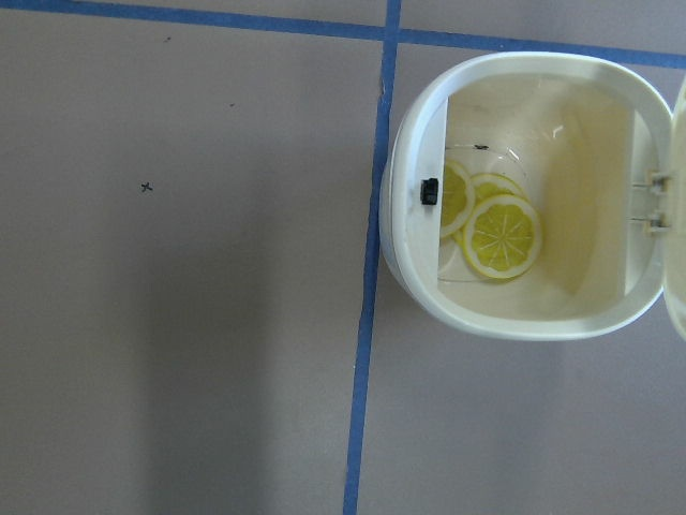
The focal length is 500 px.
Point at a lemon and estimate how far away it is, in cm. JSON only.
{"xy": [501, 233], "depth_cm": 35.7}
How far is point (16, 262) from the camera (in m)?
0.356
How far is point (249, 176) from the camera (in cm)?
35.7
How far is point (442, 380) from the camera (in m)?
0.364
